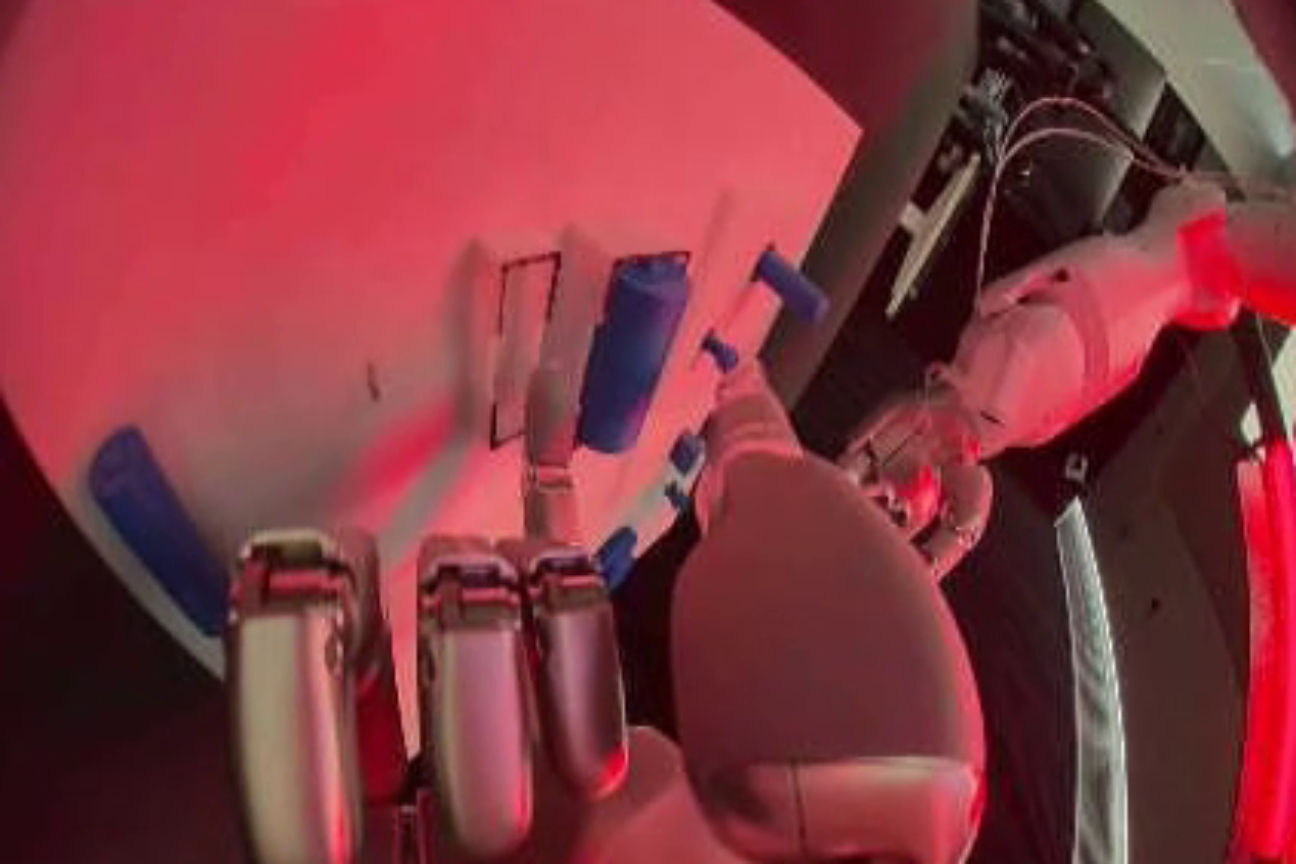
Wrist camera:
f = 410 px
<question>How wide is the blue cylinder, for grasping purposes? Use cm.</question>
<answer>2.7</answer>
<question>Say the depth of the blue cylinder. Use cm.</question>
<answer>13.4</answer>
